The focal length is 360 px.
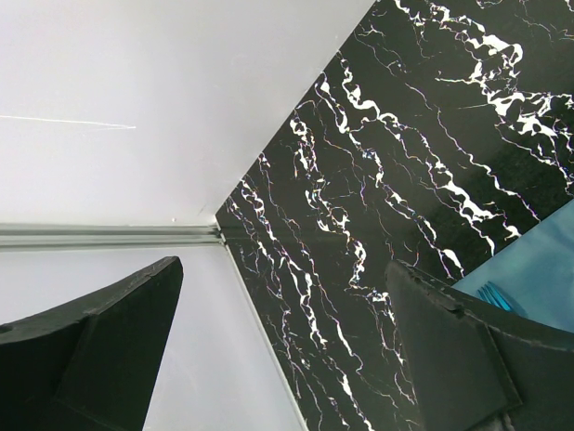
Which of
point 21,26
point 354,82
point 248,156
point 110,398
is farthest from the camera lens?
point 248,156

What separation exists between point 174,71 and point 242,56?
0.09m

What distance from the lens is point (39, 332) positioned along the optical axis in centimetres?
6.9

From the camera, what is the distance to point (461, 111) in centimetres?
41.6

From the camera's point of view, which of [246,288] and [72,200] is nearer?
[72,200]

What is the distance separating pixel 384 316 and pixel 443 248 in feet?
0.40

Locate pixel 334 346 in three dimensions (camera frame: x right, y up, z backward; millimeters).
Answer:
(70, -192, -530)

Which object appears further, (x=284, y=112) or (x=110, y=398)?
(x=284, y=112)

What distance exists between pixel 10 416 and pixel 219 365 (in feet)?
1.95

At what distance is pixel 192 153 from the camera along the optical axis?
22.93 inches

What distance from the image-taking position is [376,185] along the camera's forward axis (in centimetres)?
49.1

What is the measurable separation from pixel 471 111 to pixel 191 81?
34.4 cm

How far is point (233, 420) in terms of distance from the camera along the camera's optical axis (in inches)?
22.24

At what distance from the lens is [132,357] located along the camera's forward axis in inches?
4.05

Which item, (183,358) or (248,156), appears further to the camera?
(248,156)

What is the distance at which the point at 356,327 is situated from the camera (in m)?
0.51

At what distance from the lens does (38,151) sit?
0.45m

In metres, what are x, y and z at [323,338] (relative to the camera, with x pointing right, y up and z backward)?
(0.056, -0.187, -0.546)

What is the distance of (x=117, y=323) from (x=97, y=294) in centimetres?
1.1

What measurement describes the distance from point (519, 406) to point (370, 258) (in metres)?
0.44

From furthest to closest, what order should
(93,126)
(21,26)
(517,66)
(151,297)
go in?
(93,126), (517,66), (21,26), (151,297)

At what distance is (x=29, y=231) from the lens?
1.762 feet

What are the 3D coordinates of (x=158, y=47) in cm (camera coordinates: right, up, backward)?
(-14.8, 19.3, -41.6)
